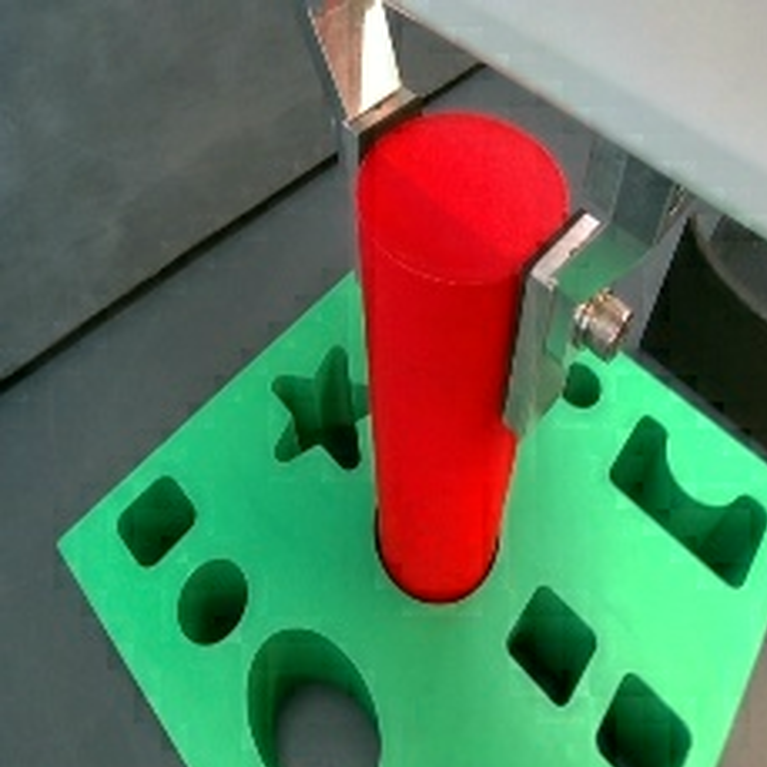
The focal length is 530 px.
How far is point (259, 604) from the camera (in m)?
0.201
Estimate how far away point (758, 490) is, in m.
0.230
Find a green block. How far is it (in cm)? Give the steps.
Location: (584, 701)
Endpoints: (95, 508), (742, 695)
Size in the image = sqrt((742 - 95)**2 + (695 - 508)**2) = 673 px
True size ~ 26.0 cm
Distance from the camera = focal length * true size / size in the image = 530 * 26.0 / 673 = 20.5 cm
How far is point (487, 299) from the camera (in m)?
0.112
